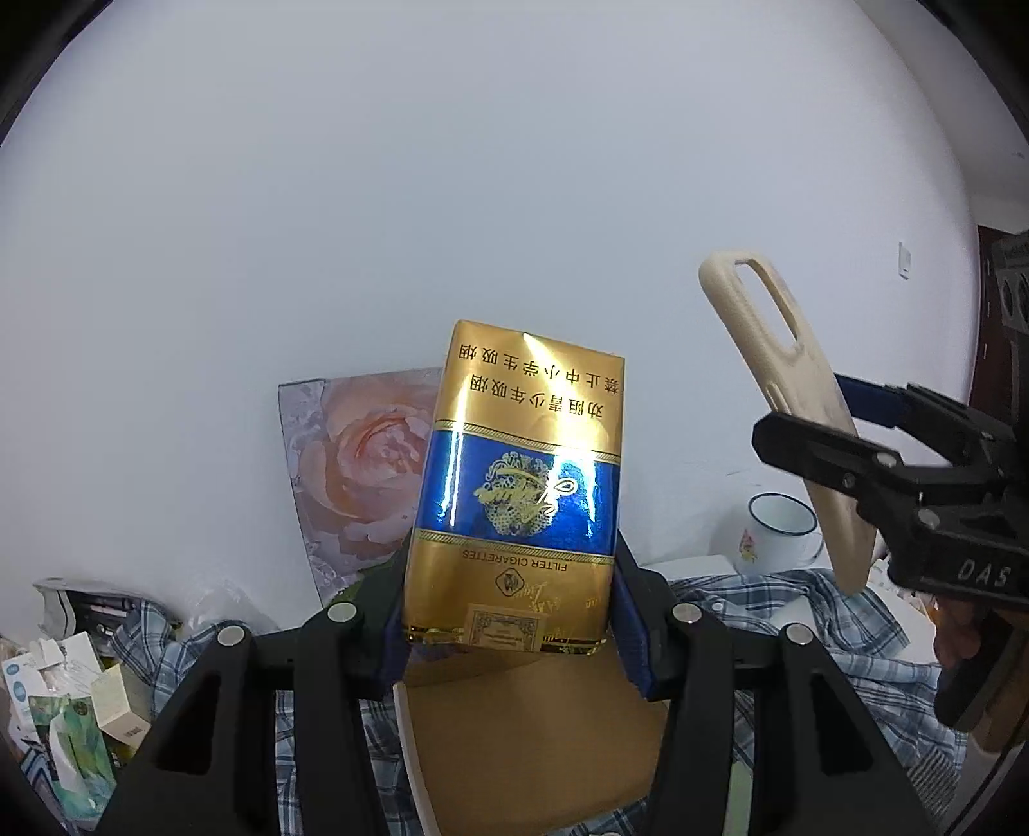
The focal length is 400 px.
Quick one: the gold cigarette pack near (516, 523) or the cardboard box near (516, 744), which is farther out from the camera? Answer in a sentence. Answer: Out of the cardboard box near (516, 744) and the gold cigarette pack near (516, 523), the one further from the camera is the cardboard box.
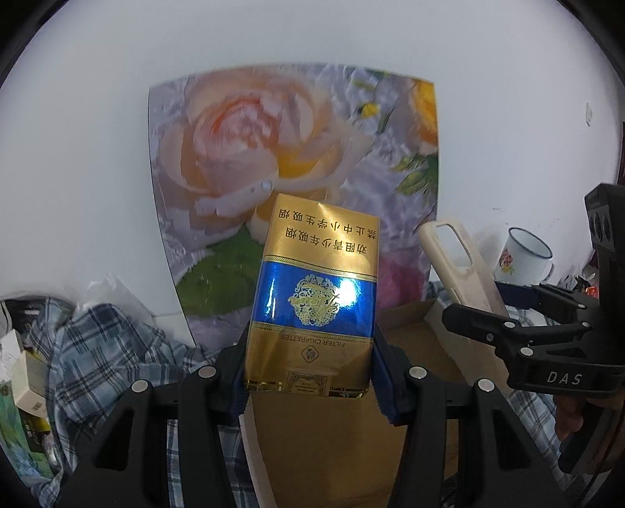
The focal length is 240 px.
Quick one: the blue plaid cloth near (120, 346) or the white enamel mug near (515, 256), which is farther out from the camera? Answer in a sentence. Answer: Out of the white enamel mug near (515, 256) and the blue plaid cloth near (120, 346), the one further from the camera is the white enamel mug.
